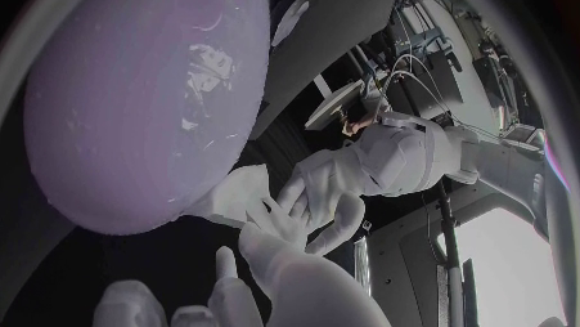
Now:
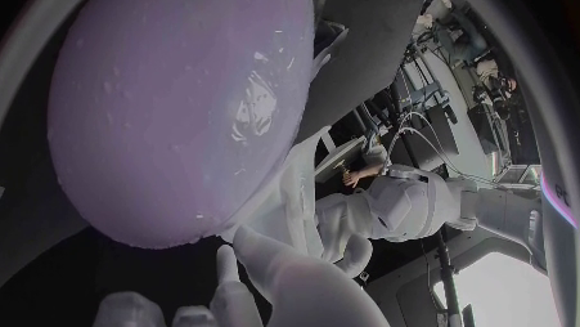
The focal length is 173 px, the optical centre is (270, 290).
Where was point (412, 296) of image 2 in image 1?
[414, 246]
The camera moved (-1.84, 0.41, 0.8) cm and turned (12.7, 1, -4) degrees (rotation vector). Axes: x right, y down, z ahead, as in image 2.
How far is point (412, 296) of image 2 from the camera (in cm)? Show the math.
Same point in image 1: (414, 246)
Lens distortion: too large to triangulate
Depth ≈ 228.2 cm
